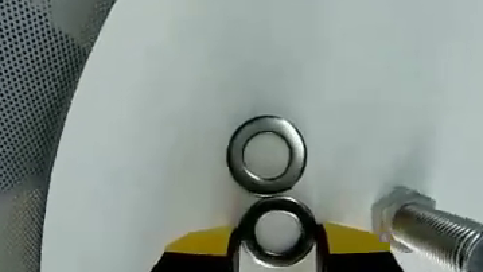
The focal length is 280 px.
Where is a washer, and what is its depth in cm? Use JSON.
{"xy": [275, 125], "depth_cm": 13.4}
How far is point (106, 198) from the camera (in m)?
0.13
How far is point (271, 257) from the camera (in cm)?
12.1
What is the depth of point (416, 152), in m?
0.13
